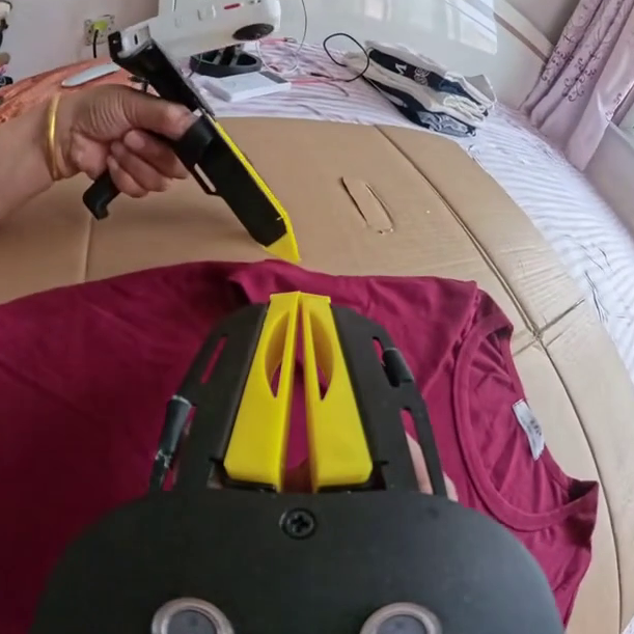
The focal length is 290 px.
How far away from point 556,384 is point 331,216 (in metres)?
0.449

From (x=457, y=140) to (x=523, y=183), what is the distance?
293 mm

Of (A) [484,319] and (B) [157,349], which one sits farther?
(A) [484,319]

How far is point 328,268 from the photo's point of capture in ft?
1.185

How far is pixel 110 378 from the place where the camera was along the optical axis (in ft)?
0.730

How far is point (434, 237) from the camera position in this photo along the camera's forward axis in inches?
17.98

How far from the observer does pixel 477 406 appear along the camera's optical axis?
311 millimetres

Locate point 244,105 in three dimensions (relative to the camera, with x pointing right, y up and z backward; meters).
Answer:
(-0.165, 0.492, -0.557)

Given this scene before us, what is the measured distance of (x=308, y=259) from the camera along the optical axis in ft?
1.176

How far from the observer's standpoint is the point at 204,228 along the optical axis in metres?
0.337

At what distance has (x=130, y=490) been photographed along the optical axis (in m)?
0.186

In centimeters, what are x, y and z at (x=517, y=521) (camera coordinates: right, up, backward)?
(23.7, -24.1, -24.8)

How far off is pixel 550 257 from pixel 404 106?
659 millimetres

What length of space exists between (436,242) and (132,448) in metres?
0.492

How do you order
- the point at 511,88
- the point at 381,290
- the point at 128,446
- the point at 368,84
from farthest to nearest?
the point at 511,88 → the point at 368,84 → the point at 381,290 → the point at 128,446

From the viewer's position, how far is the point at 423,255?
1.393 ft

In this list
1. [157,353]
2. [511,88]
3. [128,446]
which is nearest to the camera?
[128,446]

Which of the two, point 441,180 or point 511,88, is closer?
point 441,180

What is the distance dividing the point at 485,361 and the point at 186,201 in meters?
0.450

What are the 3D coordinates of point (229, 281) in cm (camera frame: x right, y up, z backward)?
(-9.3, 3.7, -30.1)

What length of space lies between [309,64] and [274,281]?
0.988 metres

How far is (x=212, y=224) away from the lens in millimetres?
342
